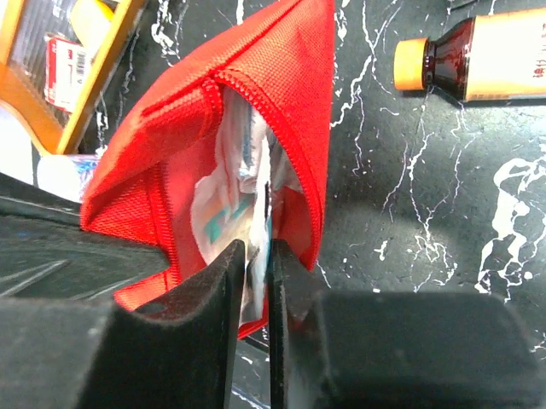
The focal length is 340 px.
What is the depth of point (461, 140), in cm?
21.6
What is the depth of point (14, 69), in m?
0.442
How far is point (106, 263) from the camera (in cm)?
12.4
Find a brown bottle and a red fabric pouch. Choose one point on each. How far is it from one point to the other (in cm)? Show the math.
Brown bottle: at (490, 57), depth: about 16.6 cm
Red fabric pouch: at (274, 59), depth: about 9.9 cm
Offset across the image: about 11.3 cm
Depth offset = 16.6 - 9.9 = 6.7 cm
Straight-line distance = sqrt(offset across the image^2 + depth offset^2) = sqrt(11.3^2 + 6.7^2) = 13.1 cm
